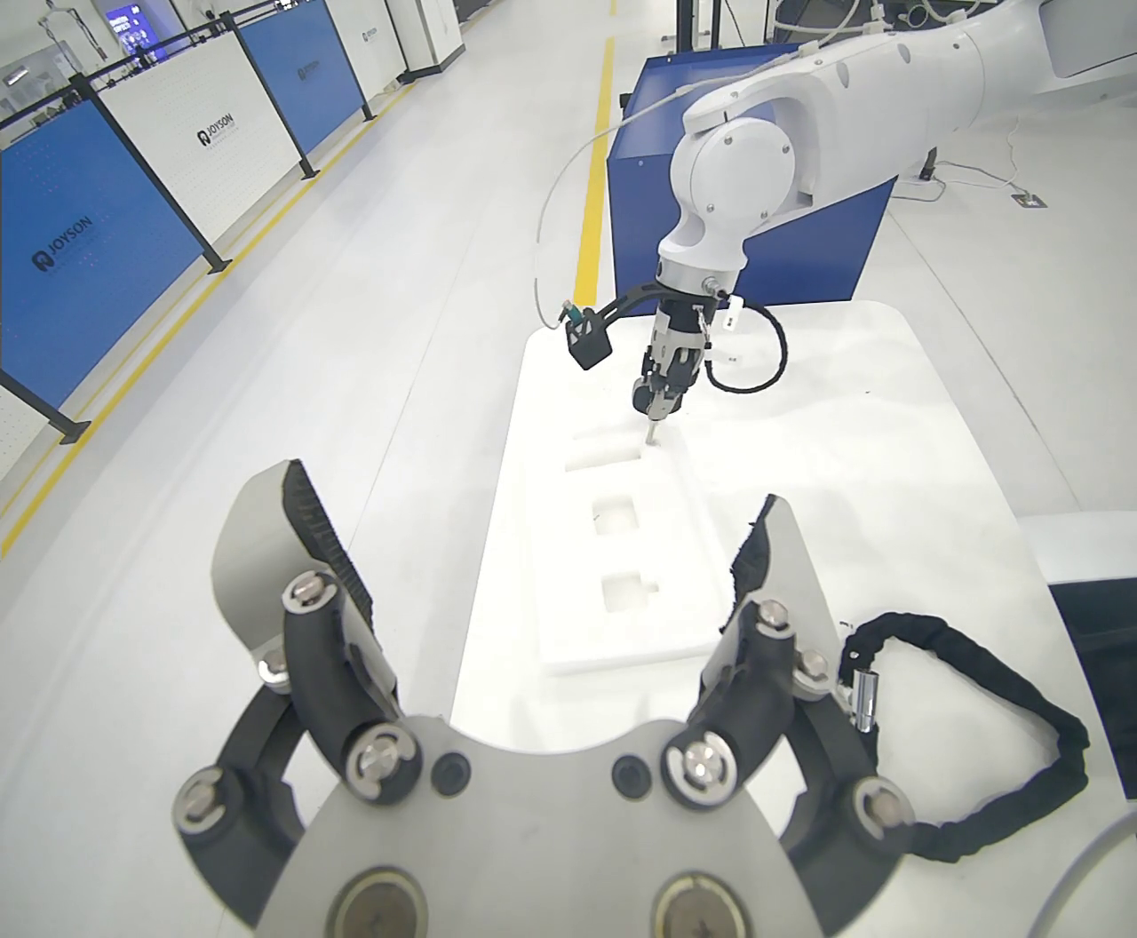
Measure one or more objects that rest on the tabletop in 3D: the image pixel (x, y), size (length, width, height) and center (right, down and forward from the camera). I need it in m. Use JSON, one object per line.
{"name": "white foam tray", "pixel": [628, 563], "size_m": [0.308, 0.201, 0.030], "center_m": [0.053, 0.063, 0.495]}

